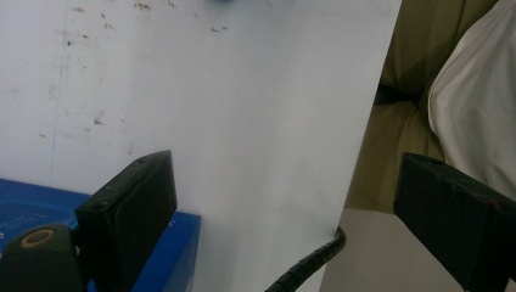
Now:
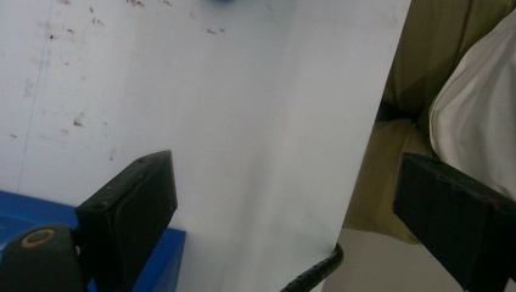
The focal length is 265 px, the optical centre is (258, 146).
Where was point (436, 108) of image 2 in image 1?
[434, 91]
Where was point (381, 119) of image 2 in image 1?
[381, 103]
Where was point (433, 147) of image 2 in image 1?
[432, 129]
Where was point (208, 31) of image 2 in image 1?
[212, 29]
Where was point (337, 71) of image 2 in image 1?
[335, 61]
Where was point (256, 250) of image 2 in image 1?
[265, 230]
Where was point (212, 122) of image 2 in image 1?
[219, 115]
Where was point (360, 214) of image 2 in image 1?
[363, 195]
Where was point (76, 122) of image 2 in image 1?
[96, 120]
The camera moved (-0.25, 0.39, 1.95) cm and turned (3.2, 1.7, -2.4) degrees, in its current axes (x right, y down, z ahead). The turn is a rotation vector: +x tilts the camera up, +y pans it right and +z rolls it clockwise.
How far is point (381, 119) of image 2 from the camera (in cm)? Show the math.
Match in image 1: (381, 103)
Lens distortion: small
Corrected for the turn = (381, 103) rotated by (-3.2, -1.7, 2.4) degrees = (372, 123)
Shift in x = 372 - 381 = -9 px, too small to triangulate
Depth by eye ≈ 42.6 cm
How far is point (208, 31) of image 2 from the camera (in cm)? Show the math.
Match in image 1: (212, 29)
Lens distortion: small
Corrected for the turn = (212, 29) rotated by (-3.2, -1.7, 2.4) degrees = (210, 44)
Shift in y = 44 - 31 = 13 px
Pixels from centre = 44 - 146 = -102 px
Depth = (focal length · move down - pixels from centre · move ahead) / shift = (265 · 0.39 - (-102) · 1.95) / 13 = (103.35 - (-198.9)) / 13 = 302.25 / 13 = 23.2 cm
